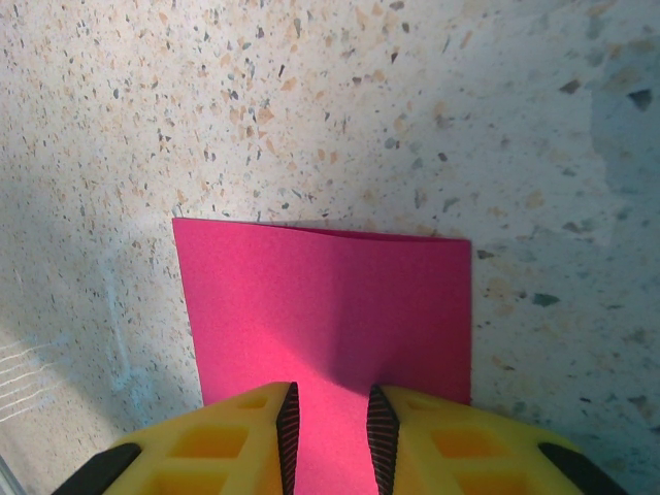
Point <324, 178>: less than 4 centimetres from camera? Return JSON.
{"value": false}
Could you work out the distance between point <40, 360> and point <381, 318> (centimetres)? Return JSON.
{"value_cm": 28.8}
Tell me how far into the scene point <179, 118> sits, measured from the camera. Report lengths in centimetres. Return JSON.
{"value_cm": 11.3}
